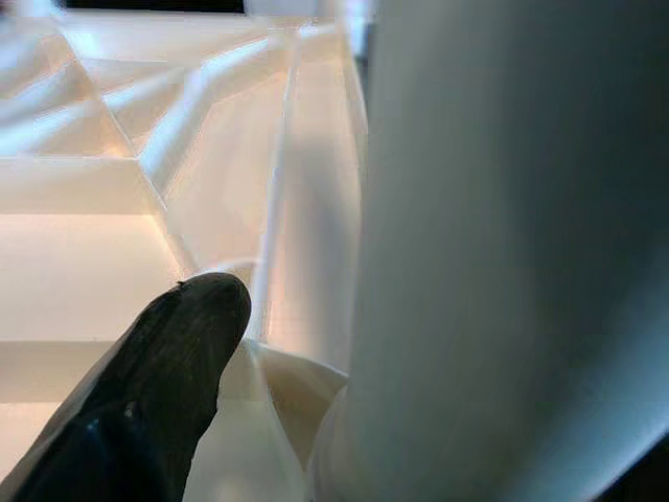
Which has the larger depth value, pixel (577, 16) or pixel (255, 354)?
I'd go with pixel (255, 354).
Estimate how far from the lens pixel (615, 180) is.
Depth: 7.1 cm.
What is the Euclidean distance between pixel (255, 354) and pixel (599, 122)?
Around 8.7 cm.
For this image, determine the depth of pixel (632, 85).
7.0 cm from the camera.
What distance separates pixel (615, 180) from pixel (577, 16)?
Somewhere around 3.3 cm.
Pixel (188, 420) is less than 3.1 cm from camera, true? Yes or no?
no
